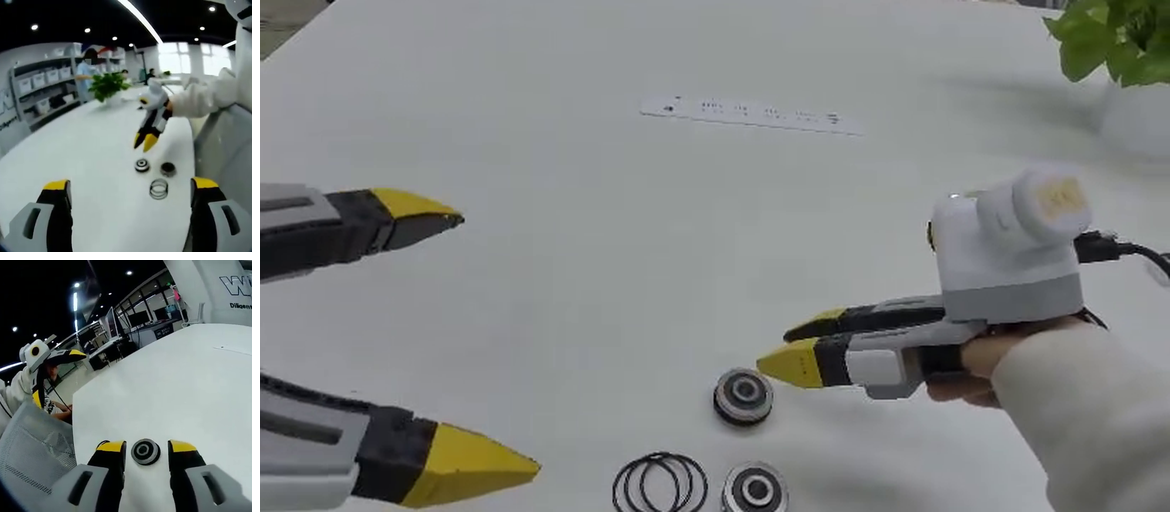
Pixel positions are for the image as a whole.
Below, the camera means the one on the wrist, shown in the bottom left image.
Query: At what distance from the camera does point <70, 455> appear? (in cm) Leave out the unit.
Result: 22.7
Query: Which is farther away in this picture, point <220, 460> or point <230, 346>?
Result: point <230, 346>
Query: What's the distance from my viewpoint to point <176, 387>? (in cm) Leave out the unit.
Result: 24.4
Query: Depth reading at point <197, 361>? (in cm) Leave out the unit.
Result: 29.1
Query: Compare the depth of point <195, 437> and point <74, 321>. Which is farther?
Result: point <74, 321>
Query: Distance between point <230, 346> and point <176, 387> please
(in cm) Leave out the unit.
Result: 31.8
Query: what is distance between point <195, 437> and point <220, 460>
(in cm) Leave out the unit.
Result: 5.7
